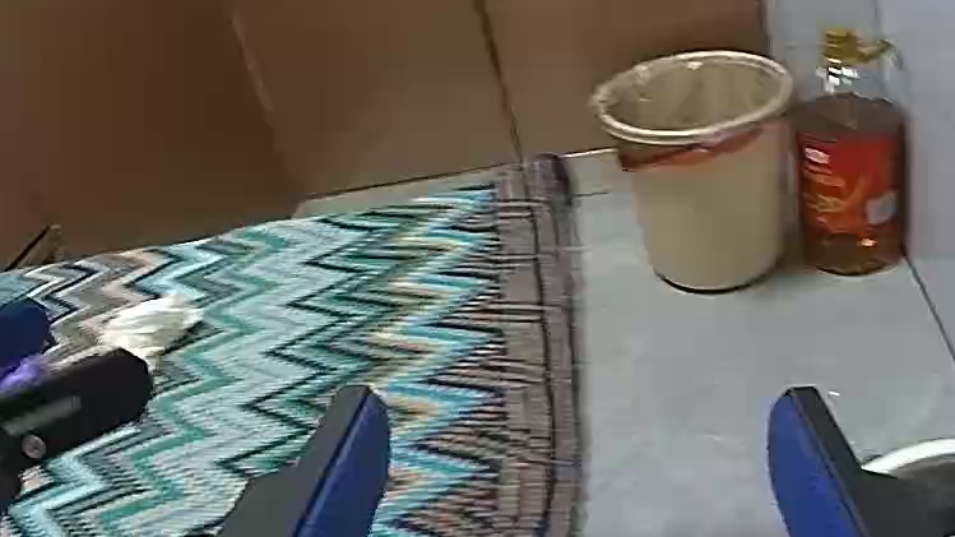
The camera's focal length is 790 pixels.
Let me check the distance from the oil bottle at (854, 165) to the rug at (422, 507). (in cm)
About 84.6 centimetres apart.

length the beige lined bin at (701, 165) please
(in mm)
About 360 millimetres.

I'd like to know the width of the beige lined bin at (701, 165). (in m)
Somewhere near 0.228 metres.

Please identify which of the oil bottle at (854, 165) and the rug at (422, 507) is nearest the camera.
The rug is in front.

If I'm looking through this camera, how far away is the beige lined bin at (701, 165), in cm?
Depth: 99.7 centimetres.

